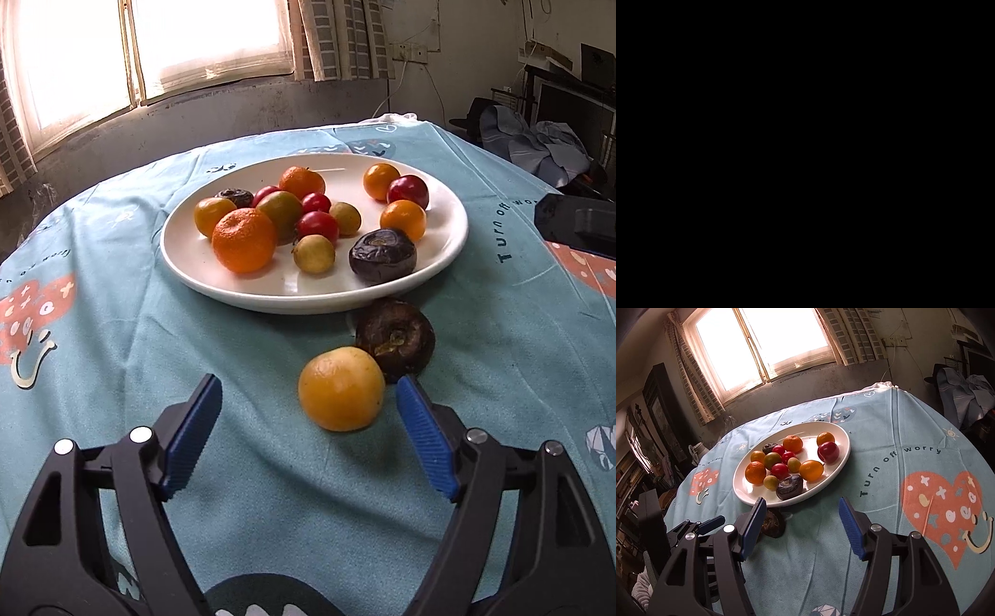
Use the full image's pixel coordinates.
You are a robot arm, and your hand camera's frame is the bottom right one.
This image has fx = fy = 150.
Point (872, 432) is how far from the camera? The camera sees point (872, 432) at a depth of 10.6 inches.
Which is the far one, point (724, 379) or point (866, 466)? Between point (724, 379) and point (866, 466), the one lying at greater depth is point (724, 379).
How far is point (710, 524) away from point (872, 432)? Measured point to point, point (710, 524) and point (872, 432) are 13.5 inches apart.
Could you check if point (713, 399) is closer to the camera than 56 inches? Yes.
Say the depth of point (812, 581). Point (812, 581) sits 4.9 inches from the camera.
